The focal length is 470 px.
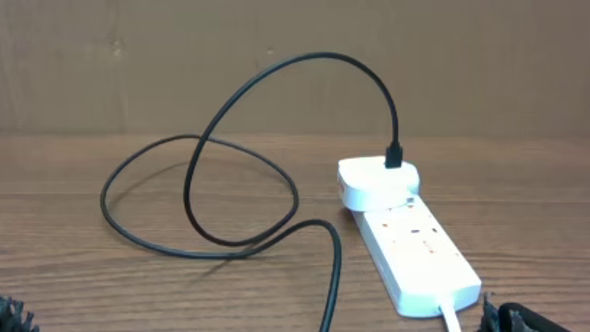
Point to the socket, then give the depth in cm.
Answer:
(413,242), 38.9 cm

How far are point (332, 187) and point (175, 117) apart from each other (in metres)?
0.241

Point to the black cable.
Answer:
(239, 147)

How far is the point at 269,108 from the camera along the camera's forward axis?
617 millimetres

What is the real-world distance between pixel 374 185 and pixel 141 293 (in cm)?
21.2

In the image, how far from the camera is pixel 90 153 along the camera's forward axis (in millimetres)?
563

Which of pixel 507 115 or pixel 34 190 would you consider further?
pixel 507 115

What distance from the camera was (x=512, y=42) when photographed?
591 mm

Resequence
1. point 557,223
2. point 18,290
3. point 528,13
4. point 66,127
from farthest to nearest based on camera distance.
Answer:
point 66,127
point 528,13
point 557,223
point 18,290

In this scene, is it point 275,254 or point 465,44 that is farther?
point 465,44

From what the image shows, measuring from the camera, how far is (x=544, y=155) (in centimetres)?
60.2

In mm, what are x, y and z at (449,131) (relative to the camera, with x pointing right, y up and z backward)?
(205, 46, -642)

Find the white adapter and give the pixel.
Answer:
[380, 179]

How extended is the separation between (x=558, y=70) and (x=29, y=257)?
631mm

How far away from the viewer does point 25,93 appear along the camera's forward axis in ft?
1.947

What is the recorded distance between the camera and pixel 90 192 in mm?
479

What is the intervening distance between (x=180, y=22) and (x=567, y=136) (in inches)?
20.81

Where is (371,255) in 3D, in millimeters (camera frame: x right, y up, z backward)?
(64, -75, -407)

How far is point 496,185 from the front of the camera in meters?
0.528

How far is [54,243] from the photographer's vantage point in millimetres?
402
